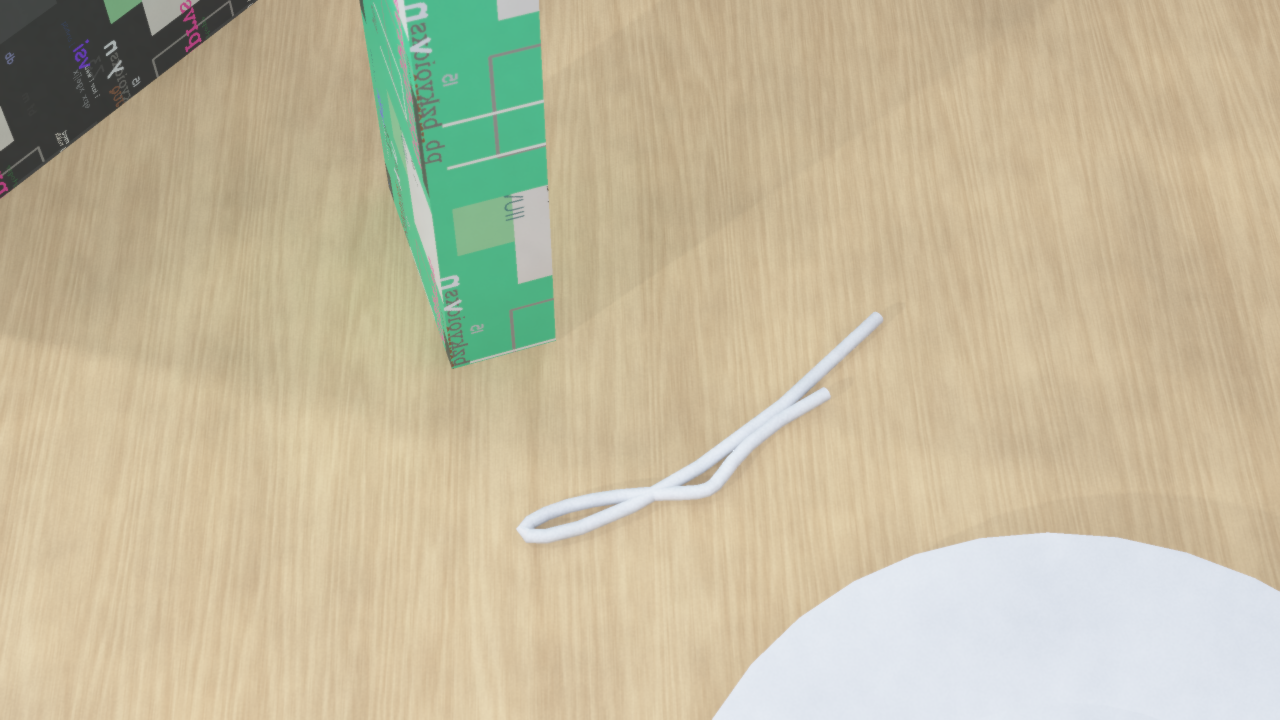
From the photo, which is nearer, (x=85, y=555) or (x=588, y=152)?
(x=85, y=555)

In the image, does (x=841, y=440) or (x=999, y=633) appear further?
(x=841, y=440)

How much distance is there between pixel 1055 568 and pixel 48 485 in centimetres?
32.1

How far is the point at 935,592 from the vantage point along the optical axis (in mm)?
580

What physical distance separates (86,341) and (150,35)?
12.4 centimetres

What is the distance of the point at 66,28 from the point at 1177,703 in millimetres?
430

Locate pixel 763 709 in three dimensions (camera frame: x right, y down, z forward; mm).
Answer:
(36, 102, 557)

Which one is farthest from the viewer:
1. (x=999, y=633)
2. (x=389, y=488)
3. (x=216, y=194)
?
(x=216, y=194)

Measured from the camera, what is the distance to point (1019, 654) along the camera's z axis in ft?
1.879

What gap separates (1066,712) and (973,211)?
0.195 m

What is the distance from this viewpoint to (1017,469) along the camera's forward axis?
620 millimetres

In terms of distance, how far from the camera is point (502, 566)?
598 millimetres

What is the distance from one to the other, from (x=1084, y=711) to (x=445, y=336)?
9.29 inches

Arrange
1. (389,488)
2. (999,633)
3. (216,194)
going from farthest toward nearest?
(216,194)
(389,488)
(999,633)

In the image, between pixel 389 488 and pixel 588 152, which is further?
pixel 588 152

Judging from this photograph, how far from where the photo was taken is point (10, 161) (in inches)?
26.53

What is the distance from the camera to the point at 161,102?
70.8 cm

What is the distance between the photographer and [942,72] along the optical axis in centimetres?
71.9

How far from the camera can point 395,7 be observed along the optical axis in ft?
1.705

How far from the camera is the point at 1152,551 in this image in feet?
1.924

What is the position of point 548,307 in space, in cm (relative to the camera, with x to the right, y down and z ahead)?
(-3.0, -1.7, 63.0)

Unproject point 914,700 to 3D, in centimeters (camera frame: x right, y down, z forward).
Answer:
(8.2, 10.1, 56.5)

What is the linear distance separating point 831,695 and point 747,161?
21.7cm
